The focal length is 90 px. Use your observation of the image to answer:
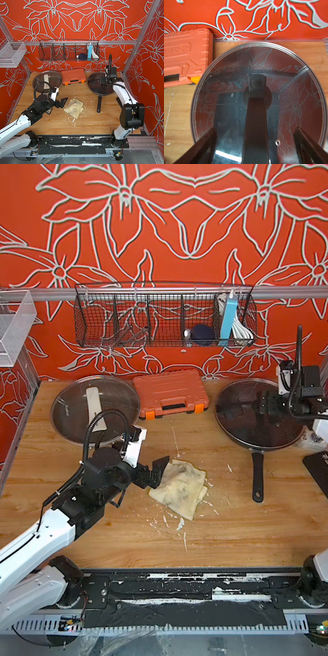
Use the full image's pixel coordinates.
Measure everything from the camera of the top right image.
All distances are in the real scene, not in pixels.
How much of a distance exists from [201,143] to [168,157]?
0.323m

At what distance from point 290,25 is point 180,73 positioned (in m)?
0.411

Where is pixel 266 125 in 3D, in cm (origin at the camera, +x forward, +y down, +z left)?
(12.6, 5.7, -2.9)

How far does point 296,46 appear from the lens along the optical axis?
34.5cm

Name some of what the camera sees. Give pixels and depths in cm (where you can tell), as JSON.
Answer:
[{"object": "glass pot lid", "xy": [291, 92]}, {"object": "lid handle", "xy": [255, 113], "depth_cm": 14.0}]

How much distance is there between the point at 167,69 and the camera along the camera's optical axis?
32.5 centimetres

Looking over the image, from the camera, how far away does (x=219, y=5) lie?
30.1 cm

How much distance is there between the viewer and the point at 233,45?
38.9cm

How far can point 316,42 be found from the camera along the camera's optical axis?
1.100 ft

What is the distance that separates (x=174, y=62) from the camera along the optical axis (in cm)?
32.6

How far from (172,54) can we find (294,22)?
0.441m

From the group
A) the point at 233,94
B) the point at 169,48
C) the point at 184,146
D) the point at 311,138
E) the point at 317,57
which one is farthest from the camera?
the point at 169,48

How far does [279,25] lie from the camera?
333mm

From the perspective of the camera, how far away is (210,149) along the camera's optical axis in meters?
0.086

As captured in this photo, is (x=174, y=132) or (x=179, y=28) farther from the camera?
(x=179, y=28)

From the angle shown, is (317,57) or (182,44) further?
(182,44)

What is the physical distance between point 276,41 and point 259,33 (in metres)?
0.081

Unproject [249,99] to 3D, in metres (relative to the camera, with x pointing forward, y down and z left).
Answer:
(0.161, 0.028, -0.007)
